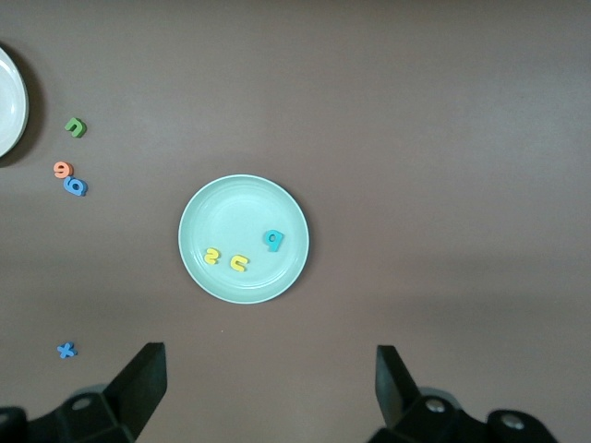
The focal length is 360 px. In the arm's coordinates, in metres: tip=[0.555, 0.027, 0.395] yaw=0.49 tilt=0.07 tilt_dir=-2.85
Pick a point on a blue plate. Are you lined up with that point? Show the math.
Blue plate: pixel (238, 216)
Going straight down, the gripper lands at: (304, 237)
Gap right in the picture ≈ -0.103 m
Gap up in the picture ≈ 0.031 m
Picture right, in the arm's axes = (cos(yaw), sin(yaw)) = (cos(0.49), sin(0.49)) = (0.882, 0.471)
Picture up, in the arm's axes = (-sin(yaw), cos(yaw)) = (-0.471, 0.882)
Move = gap right * picture right + gap up * picture up = -0.103 * (0.882, 0.471) + 0.031 * (-0.471, 0.882) = (-0.105, -0.021) m
Goal = tip + move = (0.555, 0.027) + (-0.105, -0.021) = (0.450, 0.006) m
Distance to move = sqrt((-0.105)^2 + (-0.021)^2) = 0.107 m
Lined up (within 0.02 m)? 0.107 >= 0.02, so no
